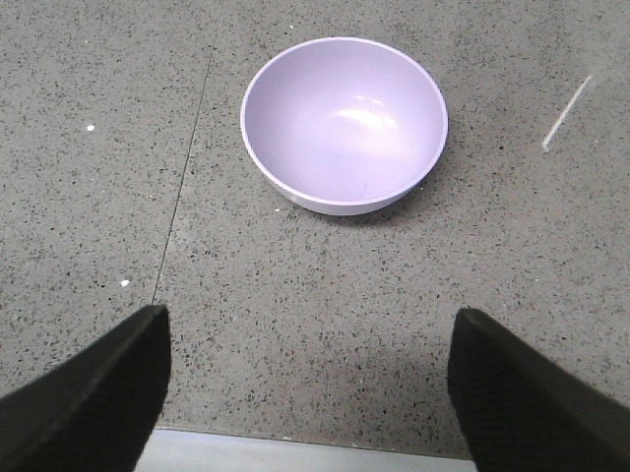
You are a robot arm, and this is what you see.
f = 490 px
| depth at pixel column 35, row 96 | 39.1 centimetres |
| pixel column 44, row 196 observed depth | 35.3 centimetres |
| measured depth of pixel column 399, row 371 | 30.2 centimetres |
| pixel column 58, row 214 depth from viewpoint | 34.6 centimetres |
| pixel column 234, row 453 depth value | 27.9 centimetres |
| pixel column 399, row 75 distance from viewpoint | 34.1 centimetres |
| distance from camera to pixel column 364, row 75 | 35.2 centimetres |
| pixel column 58, row 214 → pixel column 35, row 96 length | 11.2 centimetres |
